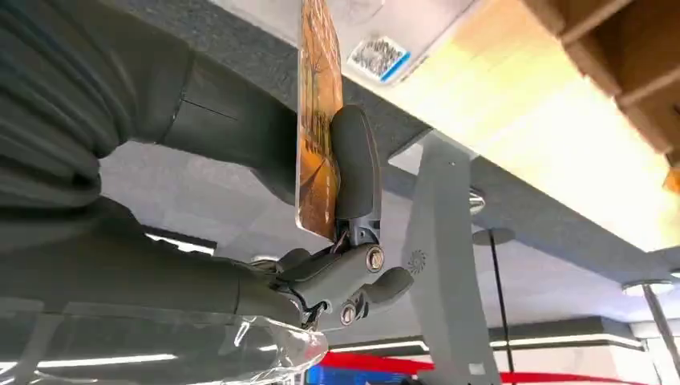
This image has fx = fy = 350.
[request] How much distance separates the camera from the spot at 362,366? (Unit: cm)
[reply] 117.8 centimetres
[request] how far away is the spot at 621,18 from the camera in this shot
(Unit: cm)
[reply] 10.8 centimetres
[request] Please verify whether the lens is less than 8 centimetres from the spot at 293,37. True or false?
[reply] False
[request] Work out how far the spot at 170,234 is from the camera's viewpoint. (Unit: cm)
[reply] 244.3 centimetres
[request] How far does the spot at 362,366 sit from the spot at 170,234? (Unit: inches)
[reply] 71.8 inches
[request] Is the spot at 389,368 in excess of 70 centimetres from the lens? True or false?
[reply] True
